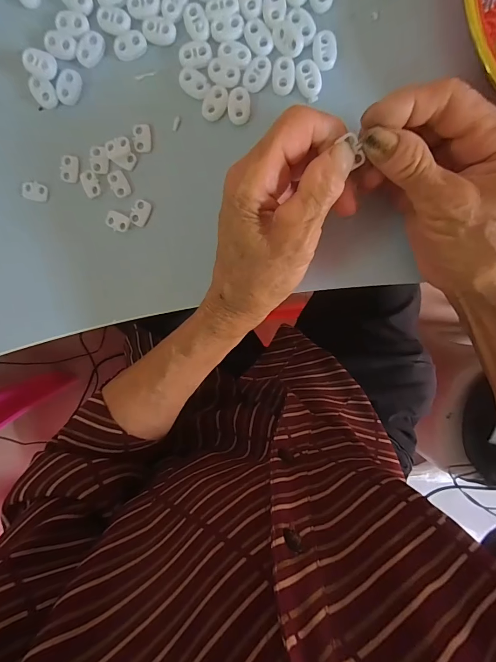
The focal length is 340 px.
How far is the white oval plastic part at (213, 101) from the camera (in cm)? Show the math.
Endpoints: (215, 85), (215, 121)
Real size ≈ 2.5 cm
Apparent size = 121 − 85 = 36 px
Distance = focal length × real size / apparent size = 340 × 2.5 / 36 = 23.6 cm
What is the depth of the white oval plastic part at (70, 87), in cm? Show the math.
Endpoints: (68, 68), (68, 105)
Real size ≈ 2.6 cm
Apparent size = 105 − 68 = 37 px
Distance = focal length × real size / apparent size = 340 × 2.6 / 37 = 23.9 cm
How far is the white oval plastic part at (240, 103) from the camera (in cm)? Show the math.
Endpoints: (239, 86), (238, 125)
Real size ≈ 2.7 cm
Apparent size = √((239 − 238)² + (125 − 86)²) = 39 px
Distance = focal length × real size / apparent size = 340 × 2.7 / 39 = 23.5 cm
